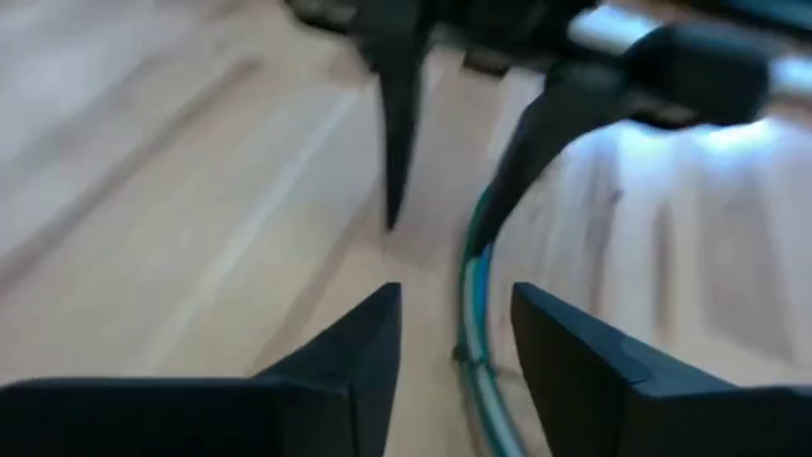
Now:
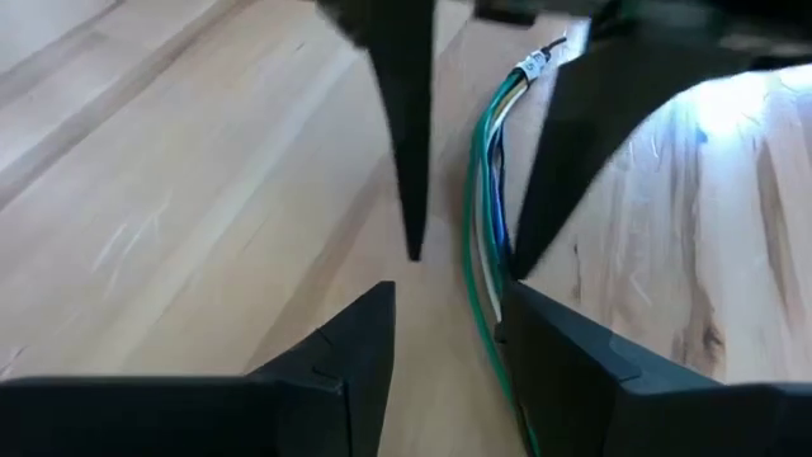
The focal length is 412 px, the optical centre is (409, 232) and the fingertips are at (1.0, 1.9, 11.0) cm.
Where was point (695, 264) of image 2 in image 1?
[599, 298]
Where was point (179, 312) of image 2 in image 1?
[197, 327]
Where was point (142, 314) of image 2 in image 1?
[168, 328]
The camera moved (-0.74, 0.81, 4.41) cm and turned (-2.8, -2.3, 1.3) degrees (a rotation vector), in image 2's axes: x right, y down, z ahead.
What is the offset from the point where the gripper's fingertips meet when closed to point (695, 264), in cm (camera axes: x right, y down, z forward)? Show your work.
Same point in image 1: (599, 298)
Lens distortion: small
With the camera's turn undone = (599, 298) rotated by (2.8, 2.3, -1.3) degrees = (619, 274)
Shift in x = 619 - 695 = -76 px
Pixels from centre = 619 - 409 = 210 px
Depth = (focal length · move right - pixels from centre · move ahead) / shift = (412 · (-0.74) - 210 · 4.41) / (-76) = (-304.88 - 926.1) / (-76) = -1230.98 / (-76) = 16.2 cm
Right of the camera ≈ 11.4 cm
Down from the camera ≈ 1.3 cm
Offset = (right, down, depth) - fingertips = (11.4, 1.3, 16.2) - (1.0, 1.9, 11.0) = (10.4, -0.6, 5.2) cm
Between the fingers? no
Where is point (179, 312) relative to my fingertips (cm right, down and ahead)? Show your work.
Same point in image 1: (197, 327)
Lens distortion: small
With the camera's turn undone = (197, 327) rotated by (2.8, 2.3, -1.3) degrees = (221, 309)
Shift in x = 221 - 179 = 42 px
Pixels from centre = 221 - 409 = -188 px
Depth = (focal length · move right - pixels from centre · move ahead) / shift = (412 · (-0.74) - (-188) · 4.41) / 42 = (-304.88 - (-829.08)) / 42 = 524.2 / 42 = 12.5 cm
Right of the camera = (x - centre x) · depth / focal length = (179 - 409) · 12.5 / 412 = -7.0 cm
Down from the camera = (y - centre y) · depth / focal length = (312 - 232) · 12.5 / 412 = 2.4 cm
Offset = (right, down, depth) - fingertips = (-7.0, 2.4, 12.5) - (1.0, 1.9, 11.0) = (-8.0, 0.5, 1.5) cm
Between the fingers? no
